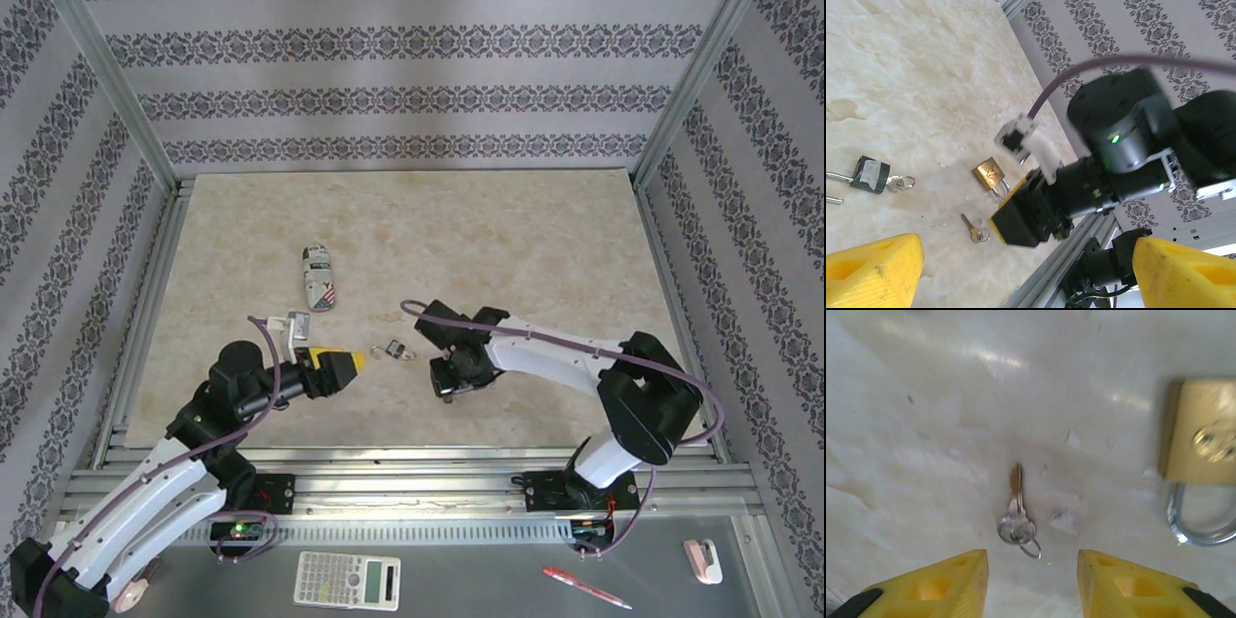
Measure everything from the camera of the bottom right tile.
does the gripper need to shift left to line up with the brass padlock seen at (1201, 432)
no
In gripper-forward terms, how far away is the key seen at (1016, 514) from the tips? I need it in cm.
About 3.6cm along the axis.
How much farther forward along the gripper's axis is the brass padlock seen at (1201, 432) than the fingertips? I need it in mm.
20mm in the pointing direction.
